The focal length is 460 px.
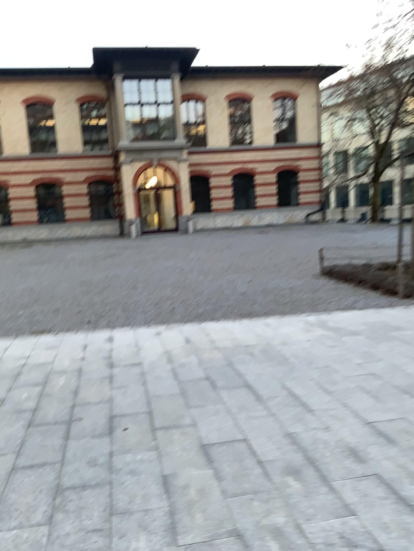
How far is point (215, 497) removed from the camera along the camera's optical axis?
2.44 meters

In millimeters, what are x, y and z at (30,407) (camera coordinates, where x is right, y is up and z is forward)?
(-1416, -1107, 3699)

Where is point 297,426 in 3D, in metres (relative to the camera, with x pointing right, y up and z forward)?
(0.63, -1.09, 3.19)

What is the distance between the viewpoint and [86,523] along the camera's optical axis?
2264 mm

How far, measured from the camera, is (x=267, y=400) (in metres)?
3.64

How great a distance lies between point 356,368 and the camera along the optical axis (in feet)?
14.1

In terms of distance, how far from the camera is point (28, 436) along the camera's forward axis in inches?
126

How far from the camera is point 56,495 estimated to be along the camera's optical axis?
250cm

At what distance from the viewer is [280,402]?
3.60 meters

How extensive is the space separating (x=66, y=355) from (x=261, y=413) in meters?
2.46

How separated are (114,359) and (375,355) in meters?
2.67

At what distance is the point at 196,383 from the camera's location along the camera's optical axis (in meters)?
4.05

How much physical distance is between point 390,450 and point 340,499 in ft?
2.11

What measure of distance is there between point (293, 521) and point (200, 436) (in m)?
0.97

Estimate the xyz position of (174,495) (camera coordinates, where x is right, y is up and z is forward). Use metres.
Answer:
(-0.17, -1.21, 2.47)

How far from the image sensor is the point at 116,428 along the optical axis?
10.6 feet
